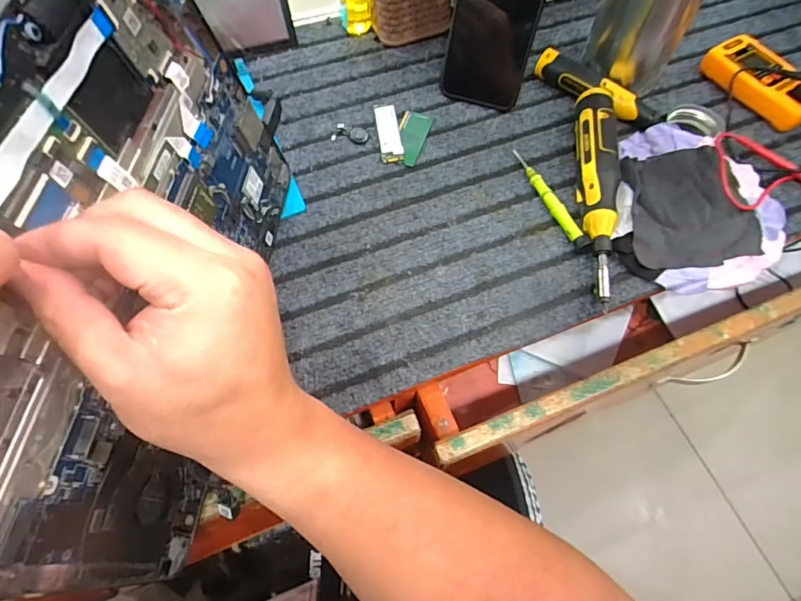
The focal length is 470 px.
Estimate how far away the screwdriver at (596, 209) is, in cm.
41.6
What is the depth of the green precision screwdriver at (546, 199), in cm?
42.8
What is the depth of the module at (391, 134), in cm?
46.7
